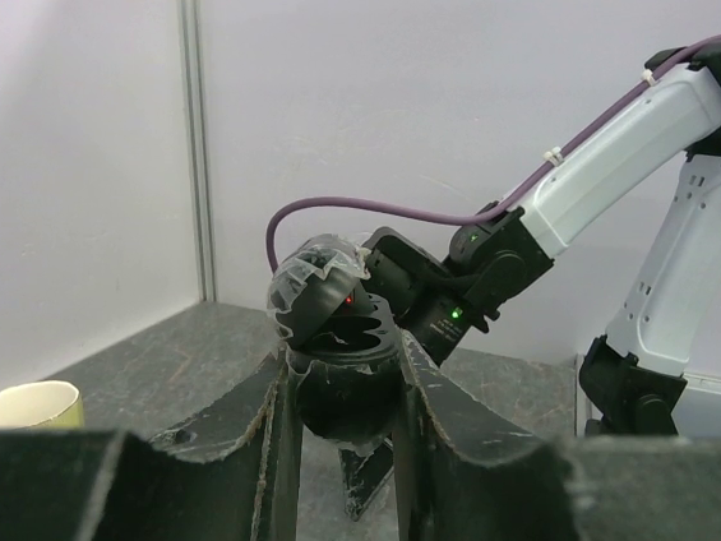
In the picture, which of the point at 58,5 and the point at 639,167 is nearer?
the point at 639,167

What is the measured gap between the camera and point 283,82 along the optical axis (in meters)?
0.878

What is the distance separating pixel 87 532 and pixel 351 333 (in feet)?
0.347

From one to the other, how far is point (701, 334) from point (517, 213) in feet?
1.692

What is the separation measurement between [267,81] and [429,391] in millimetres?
887

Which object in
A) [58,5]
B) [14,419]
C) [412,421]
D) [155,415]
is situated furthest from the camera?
[58,5]

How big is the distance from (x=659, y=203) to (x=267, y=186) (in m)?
0.649

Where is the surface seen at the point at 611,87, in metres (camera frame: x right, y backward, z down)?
(0.348, -0.696, -0.254)

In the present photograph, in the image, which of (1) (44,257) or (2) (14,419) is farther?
(1) (44,257)

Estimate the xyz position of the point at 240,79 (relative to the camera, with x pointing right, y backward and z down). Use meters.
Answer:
(-0.218, -0.909, -0.346)

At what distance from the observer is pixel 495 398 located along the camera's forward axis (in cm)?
68.4

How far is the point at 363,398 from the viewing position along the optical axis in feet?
0.401

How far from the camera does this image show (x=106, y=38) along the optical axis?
0.766 m

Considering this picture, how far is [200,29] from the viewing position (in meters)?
0.910

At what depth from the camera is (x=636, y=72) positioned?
0.680 metres

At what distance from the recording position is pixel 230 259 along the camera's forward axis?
3.363ft

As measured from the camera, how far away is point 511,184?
781 millimetres

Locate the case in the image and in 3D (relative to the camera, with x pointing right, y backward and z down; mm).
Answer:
[342, 387], at (-4, -121, 28)
